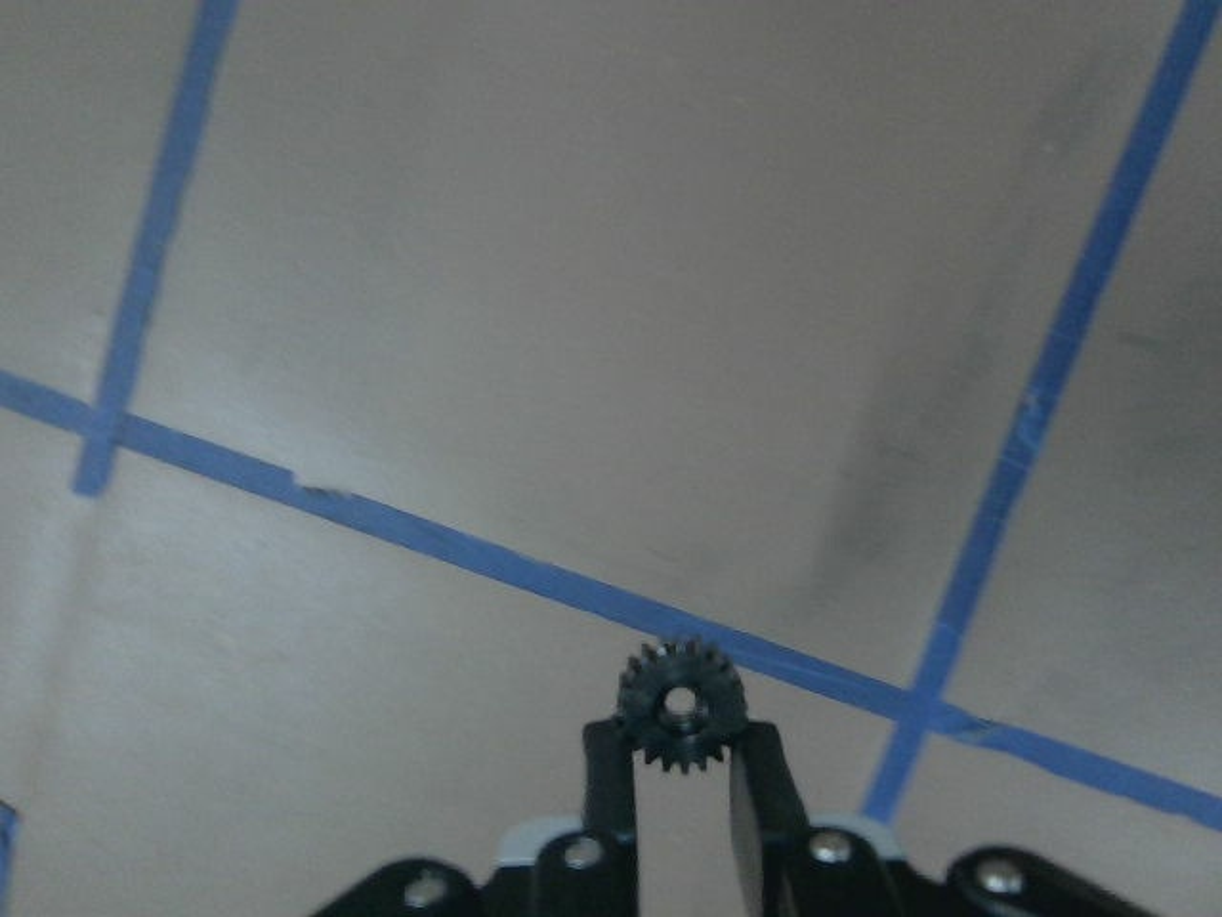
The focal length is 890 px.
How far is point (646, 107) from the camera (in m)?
0.239
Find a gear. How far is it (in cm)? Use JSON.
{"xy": [680, 711], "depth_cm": 15.4}
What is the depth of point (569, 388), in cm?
25.0
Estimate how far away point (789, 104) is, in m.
0.238
